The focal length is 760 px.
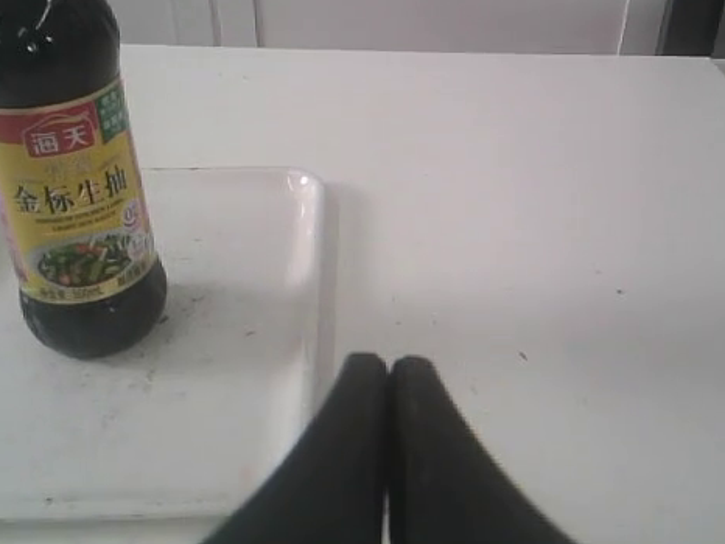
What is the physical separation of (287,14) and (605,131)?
28.27 inches

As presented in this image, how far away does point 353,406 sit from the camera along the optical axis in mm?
99

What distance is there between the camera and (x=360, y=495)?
0.269ft

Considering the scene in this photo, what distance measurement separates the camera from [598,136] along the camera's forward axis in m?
0.57

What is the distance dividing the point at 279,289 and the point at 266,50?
375mm

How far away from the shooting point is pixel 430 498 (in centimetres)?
8.0

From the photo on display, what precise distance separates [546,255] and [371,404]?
0.36 meters

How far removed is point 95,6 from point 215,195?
208 millimetres

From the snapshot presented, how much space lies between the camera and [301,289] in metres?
0.42

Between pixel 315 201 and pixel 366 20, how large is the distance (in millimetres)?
750

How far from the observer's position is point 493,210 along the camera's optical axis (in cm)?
48.6

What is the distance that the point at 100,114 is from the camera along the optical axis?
1.028ft

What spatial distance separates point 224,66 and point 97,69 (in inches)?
15.87

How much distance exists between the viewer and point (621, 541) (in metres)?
0.30

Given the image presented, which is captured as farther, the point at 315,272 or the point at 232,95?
the point at 232,95

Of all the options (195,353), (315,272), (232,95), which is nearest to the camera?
(195,353)

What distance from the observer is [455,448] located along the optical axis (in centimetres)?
9.0

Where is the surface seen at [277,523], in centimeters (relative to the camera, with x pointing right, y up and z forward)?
(-0.8, -2.3, 7.4)

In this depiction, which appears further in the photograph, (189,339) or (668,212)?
(668,212)

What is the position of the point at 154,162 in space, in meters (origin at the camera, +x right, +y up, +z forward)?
(-0.146, 0.078, 0.542)

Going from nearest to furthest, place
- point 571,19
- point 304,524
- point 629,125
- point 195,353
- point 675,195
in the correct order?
point 304,524
point 195,353
point 675,195
point 629,125
point 571,19

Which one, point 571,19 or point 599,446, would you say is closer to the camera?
point 599,446

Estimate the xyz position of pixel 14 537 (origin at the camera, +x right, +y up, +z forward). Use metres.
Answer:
(-0.131, -0.099, 0.306)
